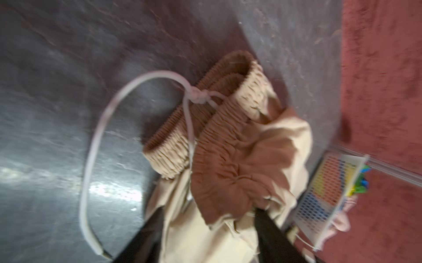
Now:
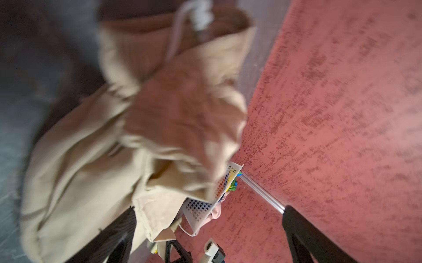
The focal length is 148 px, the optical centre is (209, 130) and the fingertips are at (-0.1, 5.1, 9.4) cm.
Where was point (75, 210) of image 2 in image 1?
[174, 252]
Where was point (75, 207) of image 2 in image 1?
[174, 249]
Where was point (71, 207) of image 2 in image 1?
[172, 249]
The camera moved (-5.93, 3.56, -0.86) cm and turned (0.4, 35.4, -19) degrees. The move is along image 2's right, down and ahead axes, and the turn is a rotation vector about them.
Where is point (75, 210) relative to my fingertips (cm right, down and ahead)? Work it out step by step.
In image 1: (174, 252)
Lens distortion: small
Without the rotation = (174, 252) rotated by (-0.4, -35.4, 19) degrees = (-39, 283)
Disparity in x = -39 - 75 = -114 px
Pixels from centre = -39 - 209 = -248 px
Depth = (focal length · move right - pixels from centre · move ahead) / disparity = (148 · (-5.93) - (-248) · (-0.86)) / (-114) = (-877.64 - 213.28) / (-114) = -1090.92 / (-114) = 9.6 cm
Right of the camera ≈ -8.7 cm
Down from the camera ≈ 4.9 cm
From the fingertips = (right, down, depth) - fingertips = (-8.7, 4.9, 9.6) - (-0.1, 5.1, 9.4) = (-8.6, -0.2, 0.2) cm
Between the fingers? no
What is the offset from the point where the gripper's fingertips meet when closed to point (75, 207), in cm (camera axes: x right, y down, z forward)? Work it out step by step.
In image 1: (174, 249)
Lens distortion: small
Without the rotation = (174, 249) rotated by (-0.4, -35.4, 19) degrees = (-37, 278)
Disparity in x = -37 - 75 = -112 px
Pixels from centre = -37 - 209 = -246 px
Depth = (focal length · move right - pixels from centre · move ahead) / disparity = (148 · (-5.93) - (-246) · (-0.86)) / (-112) = (-877.64 - 211.56) / (-112) = -1089.2 / (-112) = 9.7 cm
Right of the camera ≈ -8.9 cm
Down from the camera ≈ 4.8 cm
From the fingertips = (right, down, depth) - fingertips = (-8.9, 4.8, 9.7) - (-0.1, 5.1, 9.4) = (-8.8, -0.3, 0.3) cm
Between the fingers? no
